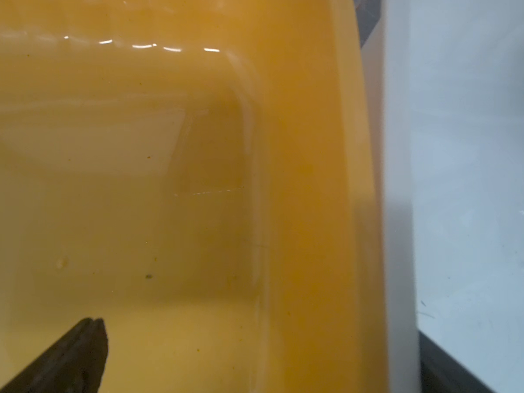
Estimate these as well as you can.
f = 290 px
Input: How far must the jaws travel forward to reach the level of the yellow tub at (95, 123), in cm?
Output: About 8 cm
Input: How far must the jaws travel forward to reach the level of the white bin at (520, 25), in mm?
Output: About 95 mm
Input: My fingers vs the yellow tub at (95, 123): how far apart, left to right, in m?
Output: Left: 0.07 m
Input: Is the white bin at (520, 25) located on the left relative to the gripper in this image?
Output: Nope
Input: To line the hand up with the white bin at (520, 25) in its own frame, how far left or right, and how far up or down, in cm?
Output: Right: 14 cm, up: 8 cm
